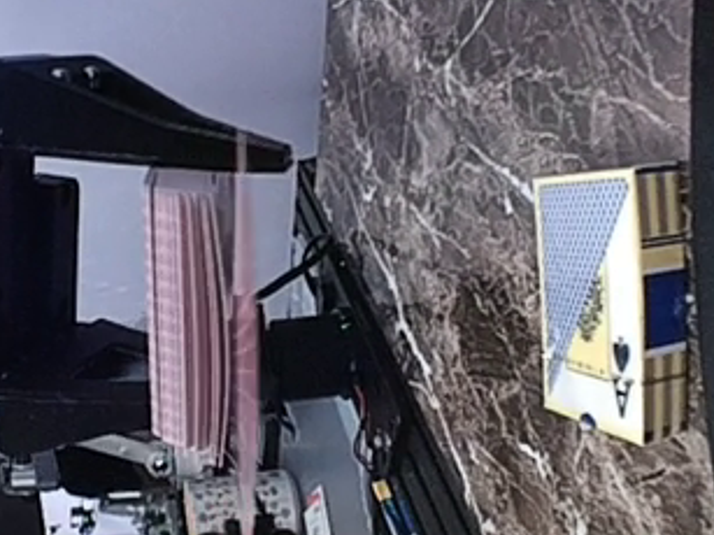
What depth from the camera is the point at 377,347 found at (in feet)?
1.84

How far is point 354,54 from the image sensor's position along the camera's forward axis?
548 millimetres

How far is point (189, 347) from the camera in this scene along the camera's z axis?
0.17 meters

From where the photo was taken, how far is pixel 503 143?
14.21 inches

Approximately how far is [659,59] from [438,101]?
0.19 m

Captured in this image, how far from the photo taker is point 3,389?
199mm

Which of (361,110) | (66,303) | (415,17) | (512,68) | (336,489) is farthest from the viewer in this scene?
(336,489)

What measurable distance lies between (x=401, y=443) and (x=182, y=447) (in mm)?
359

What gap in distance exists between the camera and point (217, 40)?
640mm

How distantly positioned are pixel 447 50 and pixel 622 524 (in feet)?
0.82

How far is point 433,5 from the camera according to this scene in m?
0.41

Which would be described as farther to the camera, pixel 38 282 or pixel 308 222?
pixel 308 222

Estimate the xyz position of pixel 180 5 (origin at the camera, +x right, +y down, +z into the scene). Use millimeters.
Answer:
(-142, -213, 613)

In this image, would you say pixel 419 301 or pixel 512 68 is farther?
pixel 419 301

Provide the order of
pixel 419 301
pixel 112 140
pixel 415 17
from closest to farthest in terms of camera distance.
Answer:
pixel 112 140
pixel 415 17
pixel 419 301

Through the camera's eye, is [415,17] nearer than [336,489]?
Yes

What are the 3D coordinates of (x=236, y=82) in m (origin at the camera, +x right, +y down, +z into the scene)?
(-0.103, -0.159, 0.667)

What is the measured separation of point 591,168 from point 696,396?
0.10m

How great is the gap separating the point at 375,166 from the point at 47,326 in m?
0.33

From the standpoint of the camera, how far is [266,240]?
2.583 feet

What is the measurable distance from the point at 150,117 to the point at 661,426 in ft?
0.62

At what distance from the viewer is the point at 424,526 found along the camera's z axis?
502 mm

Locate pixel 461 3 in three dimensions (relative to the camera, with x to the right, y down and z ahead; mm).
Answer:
(55, -130, 382)
